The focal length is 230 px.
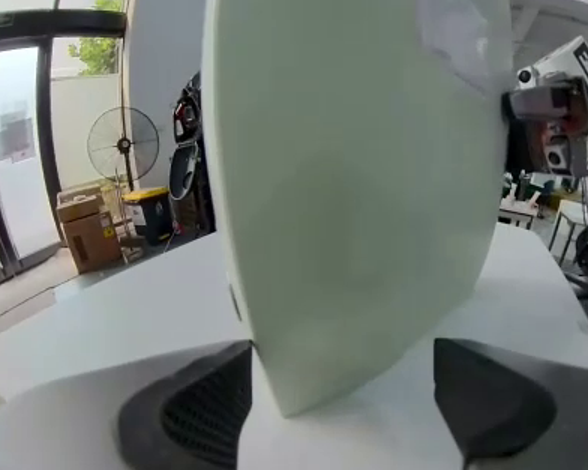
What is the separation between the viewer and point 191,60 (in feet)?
8.353

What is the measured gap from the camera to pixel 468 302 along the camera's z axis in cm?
19.5

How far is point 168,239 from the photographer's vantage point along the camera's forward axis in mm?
2422

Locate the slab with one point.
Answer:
(345, 123)

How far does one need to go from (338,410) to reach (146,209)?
252.7 centimetres

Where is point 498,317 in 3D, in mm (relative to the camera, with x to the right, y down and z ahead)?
(204, 89, 163)

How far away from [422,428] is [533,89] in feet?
0.902

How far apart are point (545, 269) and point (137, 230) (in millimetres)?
2873

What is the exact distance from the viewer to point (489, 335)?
148 mm

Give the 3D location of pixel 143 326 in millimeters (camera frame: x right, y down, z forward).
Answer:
(-161, 94, 216)

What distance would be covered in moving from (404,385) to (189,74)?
3.661 metres

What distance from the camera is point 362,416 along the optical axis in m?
0.118

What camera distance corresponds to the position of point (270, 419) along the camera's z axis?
0.415 feet

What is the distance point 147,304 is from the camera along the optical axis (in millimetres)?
252

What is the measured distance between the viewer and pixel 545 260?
23.0 centimetres
